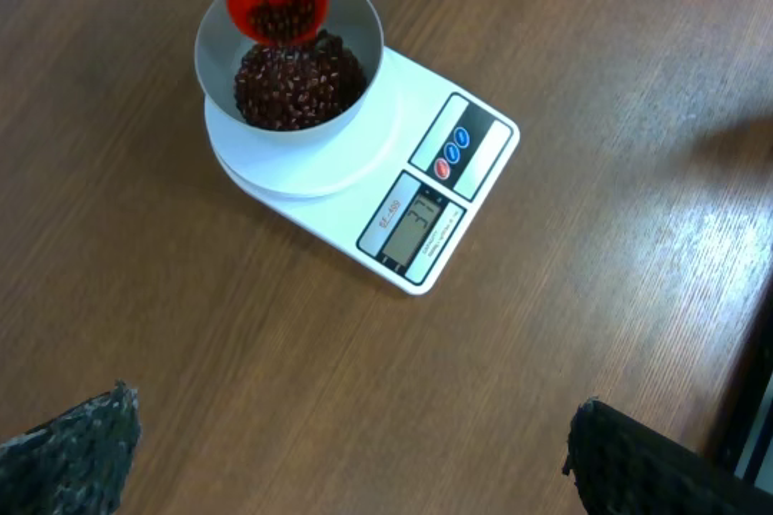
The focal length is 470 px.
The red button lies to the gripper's right.
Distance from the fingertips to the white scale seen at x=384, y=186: 25.8 cm.
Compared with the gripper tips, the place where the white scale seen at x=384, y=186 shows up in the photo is higher.
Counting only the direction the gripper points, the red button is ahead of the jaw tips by 26.8 cm.
